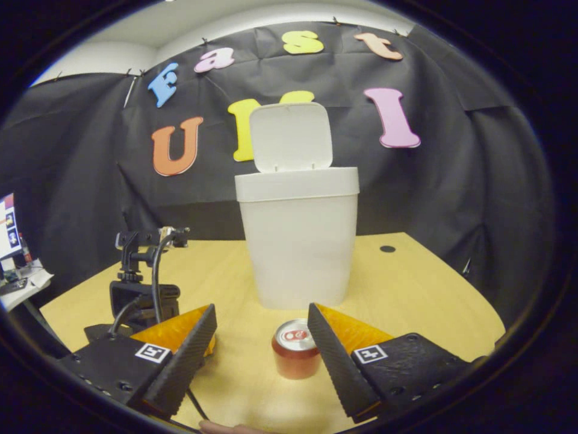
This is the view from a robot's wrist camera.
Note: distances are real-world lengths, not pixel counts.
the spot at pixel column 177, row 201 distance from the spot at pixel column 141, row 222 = 30 centimeters
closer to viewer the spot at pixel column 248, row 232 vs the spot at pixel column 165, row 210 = The spot at pixel column 248, row 232
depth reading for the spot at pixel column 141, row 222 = 80 centimeters
